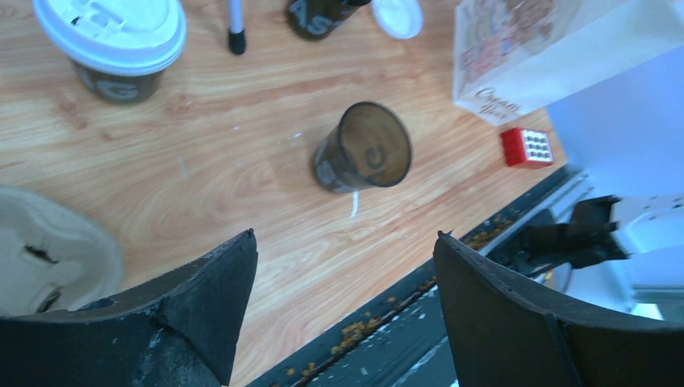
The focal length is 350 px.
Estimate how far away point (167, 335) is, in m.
0.073
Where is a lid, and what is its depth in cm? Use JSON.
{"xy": [119, 35], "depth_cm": 23.1}
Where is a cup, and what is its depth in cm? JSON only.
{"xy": [362, 156], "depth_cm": 41.9}
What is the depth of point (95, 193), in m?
0.292
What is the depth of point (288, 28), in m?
0.432
